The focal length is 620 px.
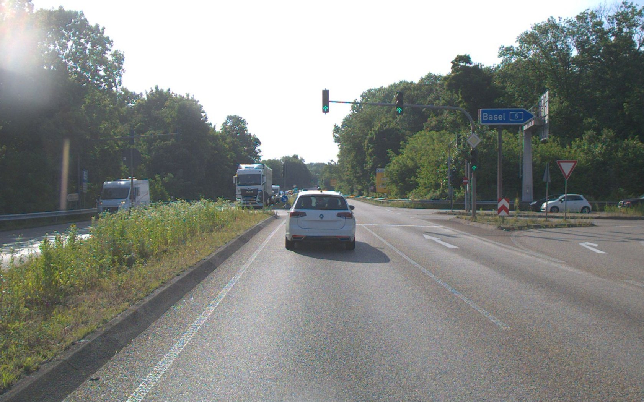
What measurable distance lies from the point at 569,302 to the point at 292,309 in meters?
3.96

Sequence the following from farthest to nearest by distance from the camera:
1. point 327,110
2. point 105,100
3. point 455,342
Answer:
1. point 105,100
2. point 327,110
3. point 455,342

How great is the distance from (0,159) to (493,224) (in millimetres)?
34299

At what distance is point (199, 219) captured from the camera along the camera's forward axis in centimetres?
1840

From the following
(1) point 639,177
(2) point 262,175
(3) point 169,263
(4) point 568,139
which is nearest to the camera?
(3) point 169,263

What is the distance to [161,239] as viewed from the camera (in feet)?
44.9

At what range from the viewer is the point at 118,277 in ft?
27.2

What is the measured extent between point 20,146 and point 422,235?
3287 cm

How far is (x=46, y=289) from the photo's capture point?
25.0ft

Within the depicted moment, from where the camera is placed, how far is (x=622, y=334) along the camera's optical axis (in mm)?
6859

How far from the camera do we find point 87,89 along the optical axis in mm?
45728

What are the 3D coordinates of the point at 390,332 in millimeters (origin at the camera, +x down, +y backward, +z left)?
(1372, -6788, -754)

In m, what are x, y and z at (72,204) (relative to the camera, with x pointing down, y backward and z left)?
(0.26, -48.49, 19.50)

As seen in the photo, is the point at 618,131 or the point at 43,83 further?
the point at 618,131

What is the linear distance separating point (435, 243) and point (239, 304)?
35.3ft

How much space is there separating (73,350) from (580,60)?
269ft

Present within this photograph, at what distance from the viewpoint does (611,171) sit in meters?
59.5

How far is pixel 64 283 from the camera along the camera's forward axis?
7797 mm

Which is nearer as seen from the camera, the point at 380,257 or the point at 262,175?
the point at 380,257

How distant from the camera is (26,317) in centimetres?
627

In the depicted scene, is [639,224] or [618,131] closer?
[639,224]

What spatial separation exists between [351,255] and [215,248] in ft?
10.3

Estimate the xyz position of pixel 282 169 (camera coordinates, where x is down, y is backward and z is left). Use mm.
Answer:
(-2546, -52724, 3401)
